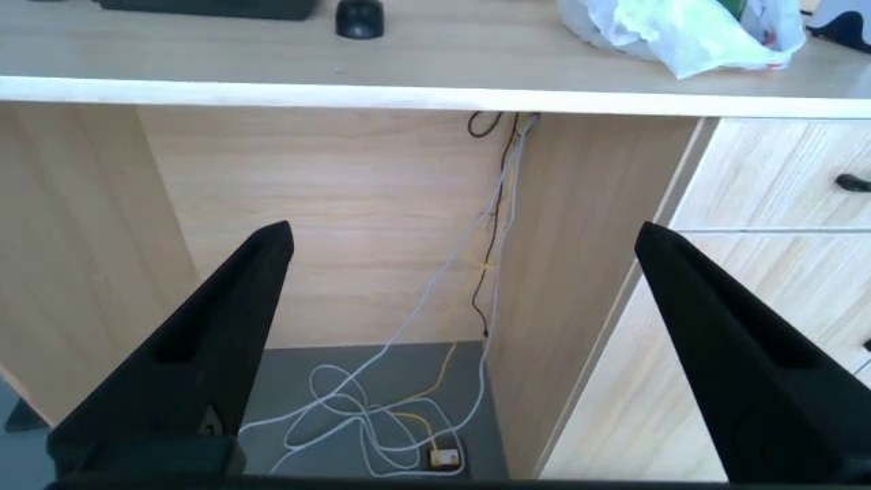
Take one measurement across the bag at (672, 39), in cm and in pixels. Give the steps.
Actual size ~ 21.3 cm
Edges: (583, 39), (804, 39)
Size in pixels = 804 - 583 = 221 px
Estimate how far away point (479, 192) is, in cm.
100.7
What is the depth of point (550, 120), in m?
0.784
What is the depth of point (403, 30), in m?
0.497
